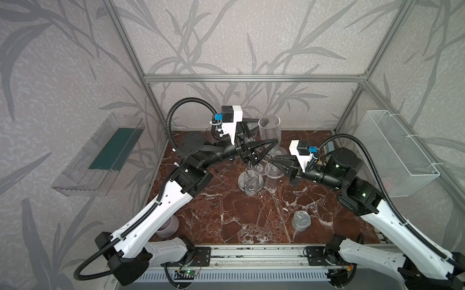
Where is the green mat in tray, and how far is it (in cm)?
(118, 148), 65.4 cm
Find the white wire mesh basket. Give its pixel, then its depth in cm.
(404, 167), 61.6 cm
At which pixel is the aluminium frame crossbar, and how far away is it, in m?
(147, 78), 0.959 m
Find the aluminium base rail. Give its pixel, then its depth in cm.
(251, 264), 74.2 cm
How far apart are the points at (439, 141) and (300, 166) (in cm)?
56.4
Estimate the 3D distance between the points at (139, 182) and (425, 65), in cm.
137.3
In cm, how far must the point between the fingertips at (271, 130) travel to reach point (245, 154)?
9.9
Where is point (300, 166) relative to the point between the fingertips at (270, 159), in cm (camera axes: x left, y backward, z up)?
-6.9, 7.6, -1.4
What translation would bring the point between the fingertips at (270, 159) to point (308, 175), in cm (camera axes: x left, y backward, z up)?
-9.8, 5.9, -4.1
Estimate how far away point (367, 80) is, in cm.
96.2
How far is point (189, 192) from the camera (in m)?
0.442
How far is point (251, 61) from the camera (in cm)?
92.7
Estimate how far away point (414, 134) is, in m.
0.702
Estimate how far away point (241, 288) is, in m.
0.697
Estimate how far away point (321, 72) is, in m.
0.976
